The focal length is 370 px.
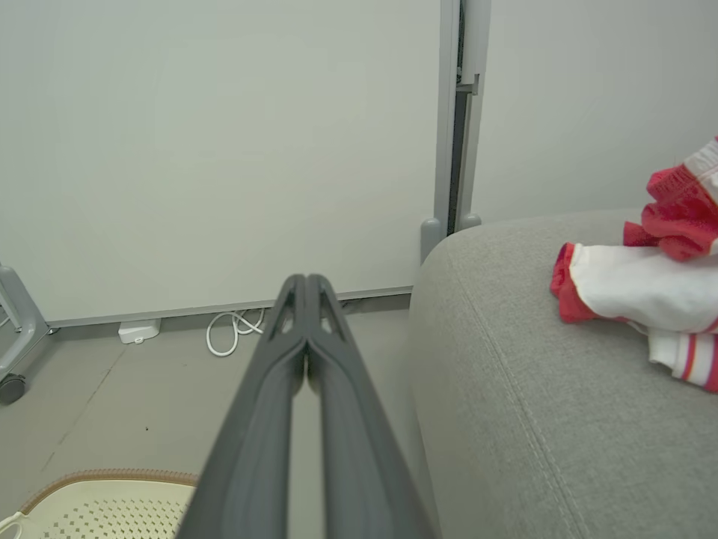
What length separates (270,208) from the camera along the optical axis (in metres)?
0.736

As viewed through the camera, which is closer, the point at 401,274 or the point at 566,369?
the point at 566,369

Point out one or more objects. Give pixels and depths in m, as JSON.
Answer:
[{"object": "clothing", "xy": [672, 288], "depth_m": 0.245}]

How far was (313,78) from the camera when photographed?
0.622 meters

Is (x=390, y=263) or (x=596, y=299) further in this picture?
(x=390, y=263)

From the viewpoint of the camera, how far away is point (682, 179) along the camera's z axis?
25.1 centimetres

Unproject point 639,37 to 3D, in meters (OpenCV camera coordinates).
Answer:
(0.468, -0.387, 0.643)

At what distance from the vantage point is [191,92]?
60.7 cm

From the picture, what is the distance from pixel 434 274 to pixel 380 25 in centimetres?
42.5

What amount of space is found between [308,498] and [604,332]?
465 mm

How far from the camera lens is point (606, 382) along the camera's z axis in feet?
0.850

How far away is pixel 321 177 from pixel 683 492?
641mm

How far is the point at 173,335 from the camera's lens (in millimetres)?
881

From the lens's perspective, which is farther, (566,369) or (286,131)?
(286,131)

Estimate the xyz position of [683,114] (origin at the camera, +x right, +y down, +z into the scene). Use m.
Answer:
(0.597, -0.286, 0.720)

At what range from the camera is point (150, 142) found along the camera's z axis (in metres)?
0.640

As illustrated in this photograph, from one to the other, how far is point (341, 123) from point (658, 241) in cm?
51.1

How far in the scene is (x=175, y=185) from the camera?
688mm
